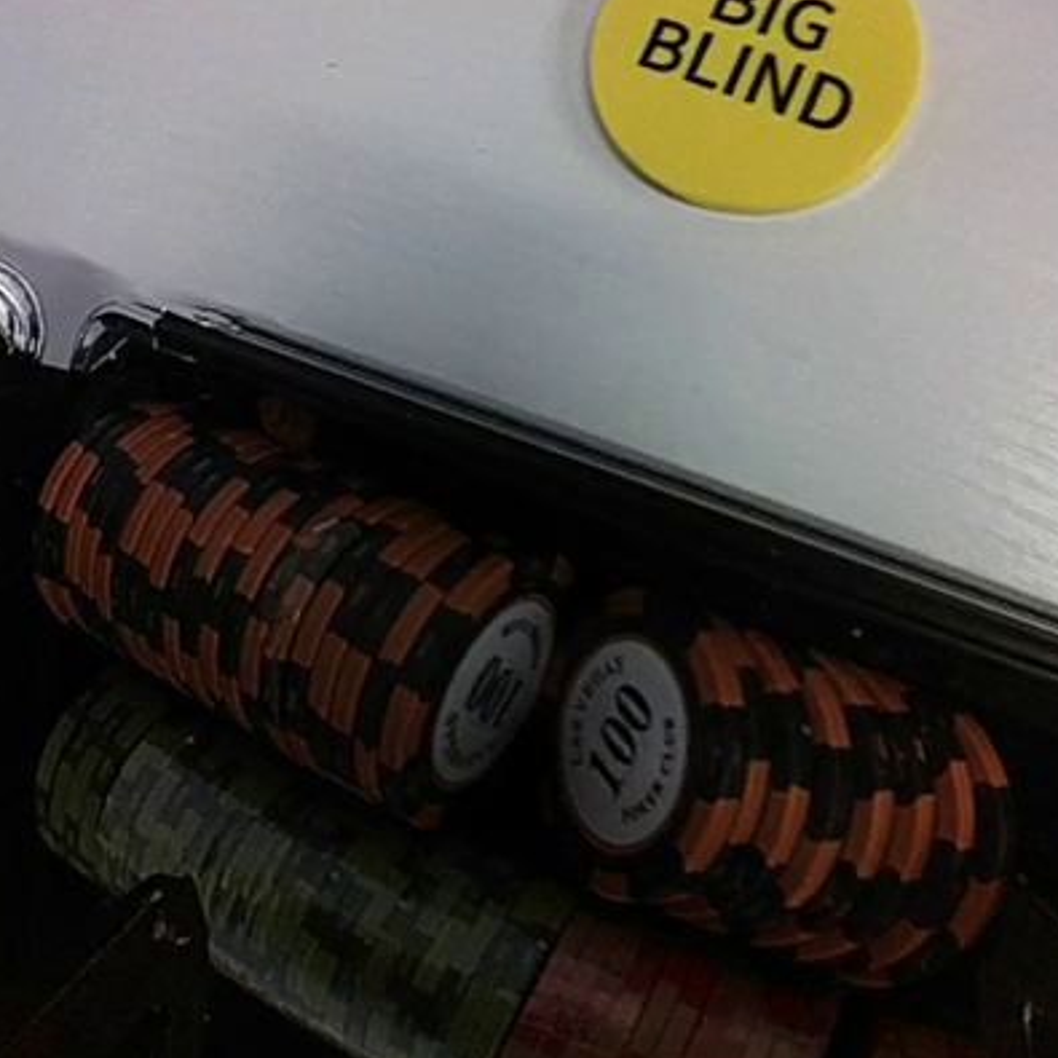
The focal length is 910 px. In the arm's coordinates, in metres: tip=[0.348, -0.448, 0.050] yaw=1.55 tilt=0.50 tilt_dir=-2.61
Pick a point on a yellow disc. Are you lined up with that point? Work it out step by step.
Yellow disc: at (756, 44)
Going straight down, the gripper lands at: (618, 902)
Gap right in the picture ≈ 0.015 m
Gap up in the picture ≈ 0.116 m
Picture right, in the arm's axes = (cos(yaw), sin(yaw)) = (cos(1.55), sin(1.55)) = (0.021, 1.000)
Picture up, in the arm's axes = (-sin(yaw), cos(yaw)) = (-1.000, 0.021)
Move = gap right · picture right + gap up · picture up = 0.015 · (0.021, 1.000) + 0.116 · (-1.000, 0.021) = (-0.116, 0.017) m
New position = tip + move = (0.348, -0.448) + (-0.116, 0.017) = (0.232, -0.431) m
Length of the move = √((-0.116)² + 0.017²) = 0.117 m
Lined up (within 0.02 m)? 0.117 ≥ 0.02, so no
